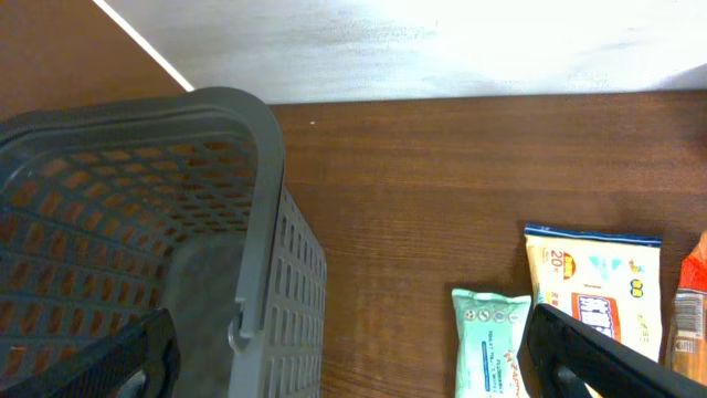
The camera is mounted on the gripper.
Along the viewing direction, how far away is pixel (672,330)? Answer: 380 millimeters
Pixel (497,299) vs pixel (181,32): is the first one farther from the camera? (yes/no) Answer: No
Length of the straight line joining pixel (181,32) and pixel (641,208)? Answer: 654 millimeters
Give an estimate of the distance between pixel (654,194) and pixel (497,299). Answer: 240 millimeters
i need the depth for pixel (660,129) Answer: 465 millimeters
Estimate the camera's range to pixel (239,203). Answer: 411 millimeters
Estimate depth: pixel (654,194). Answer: 437 millimeters
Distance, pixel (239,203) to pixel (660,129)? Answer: 544 millimeters
